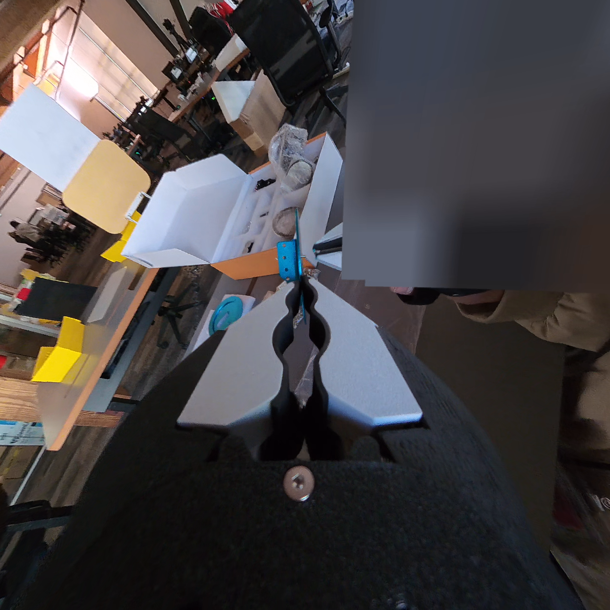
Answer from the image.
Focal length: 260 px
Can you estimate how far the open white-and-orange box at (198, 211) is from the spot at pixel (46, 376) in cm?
115.2 cm

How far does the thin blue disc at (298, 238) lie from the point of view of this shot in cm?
15.4 cm

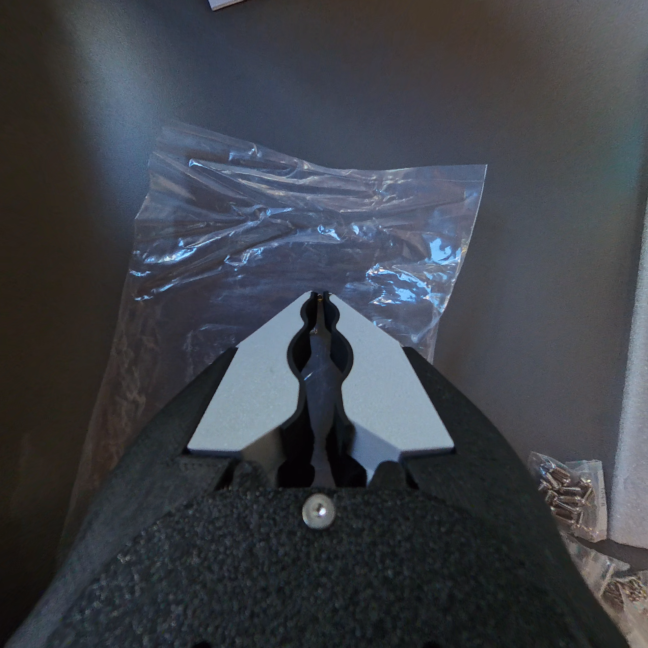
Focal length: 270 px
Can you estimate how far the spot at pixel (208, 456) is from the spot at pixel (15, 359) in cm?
16.3 cm

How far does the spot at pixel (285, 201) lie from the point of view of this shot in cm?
15.6 cm

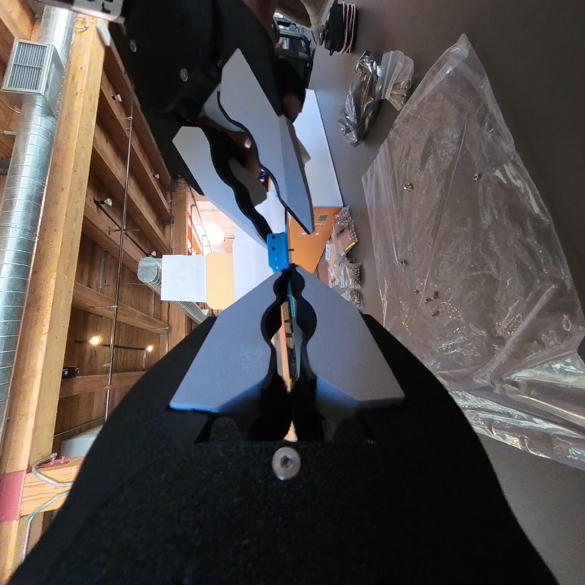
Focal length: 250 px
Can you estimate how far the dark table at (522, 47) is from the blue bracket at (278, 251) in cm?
19.0 cm

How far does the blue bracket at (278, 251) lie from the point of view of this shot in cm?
15.4 cm

